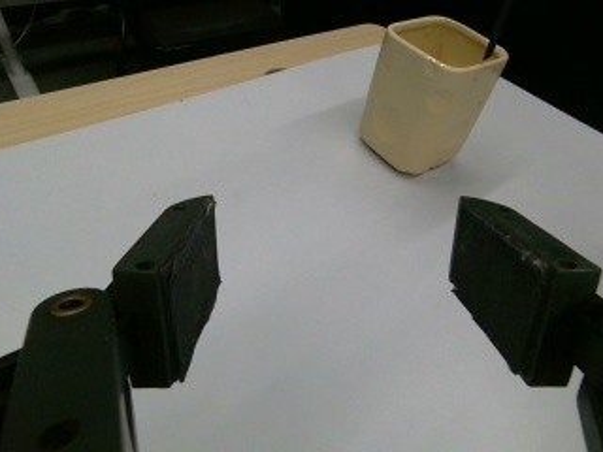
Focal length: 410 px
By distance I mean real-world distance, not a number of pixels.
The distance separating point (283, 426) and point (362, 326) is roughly 8.1 cm.
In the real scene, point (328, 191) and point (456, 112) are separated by 12.2 cm, point to point.
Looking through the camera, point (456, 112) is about 32.5 cm away.
